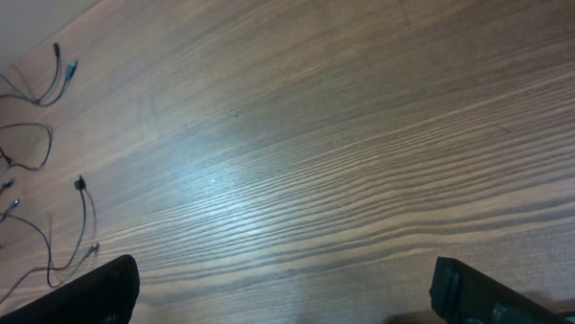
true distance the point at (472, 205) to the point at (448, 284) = 0.30 m
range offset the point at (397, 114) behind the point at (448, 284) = 0.30 m
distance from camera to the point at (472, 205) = 0.34 m
